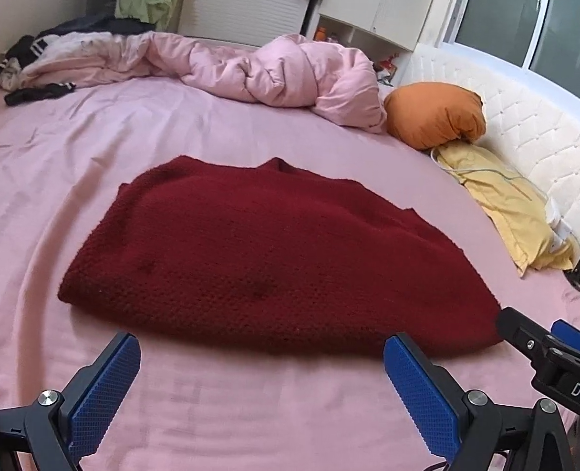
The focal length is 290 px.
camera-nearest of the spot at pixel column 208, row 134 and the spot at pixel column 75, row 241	The spot at pixel column 75, row 241.
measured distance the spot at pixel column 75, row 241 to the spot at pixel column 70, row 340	13 centimetres.
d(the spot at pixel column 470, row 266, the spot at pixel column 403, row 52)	178 centimetres.
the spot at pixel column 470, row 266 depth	39 centimetres.
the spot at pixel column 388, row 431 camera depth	22 centimetres.
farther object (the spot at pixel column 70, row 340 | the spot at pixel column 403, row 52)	The spot at pixel column 403, row 52.
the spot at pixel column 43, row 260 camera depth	22 centimetres.
